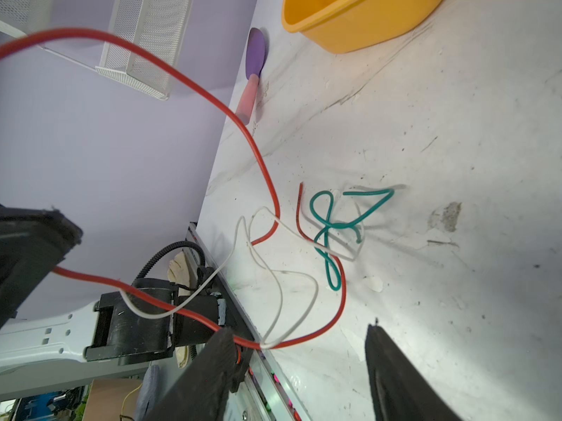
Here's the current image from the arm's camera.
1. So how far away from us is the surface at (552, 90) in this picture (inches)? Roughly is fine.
Approximately 4 inches
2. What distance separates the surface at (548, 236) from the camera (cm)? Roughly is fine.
Approximately 11 centimetres
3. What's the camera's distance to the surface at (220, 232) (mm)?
Approximately 453 millimetres
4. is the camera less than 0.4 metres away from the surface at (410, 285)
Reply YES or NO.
YES
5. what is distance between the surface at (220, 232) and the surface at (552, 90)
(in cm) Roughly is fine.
Approximately 44 centimetres
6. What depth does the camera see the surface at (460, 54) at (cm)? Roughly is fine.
Approximately 15 centimetres
